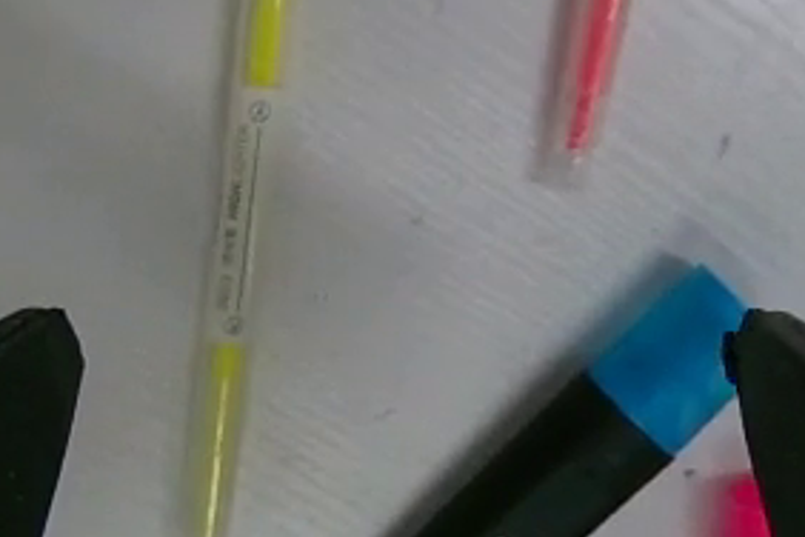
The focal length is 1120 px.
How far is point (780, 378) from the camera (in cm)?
13.1
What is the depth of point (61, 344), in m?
0.147
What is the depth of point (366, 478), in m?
0.228
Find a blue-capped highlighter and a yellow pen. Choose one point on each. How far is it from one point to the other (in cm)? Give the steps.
Blue-capped highlighter: at (606, 435), depth ≈ 22.1 cm
Yellow pen: at (252, 135), depth ≈ 20.4 cm
Gap in the image plane ≈ 8.9 cm
Depth gap = 22.1 - 20.4 = 1.7 cm
Straight-line distance = √(gap in the image plane² + depth gap²) = √(8.9² + 1.7²) = 9.1 cm
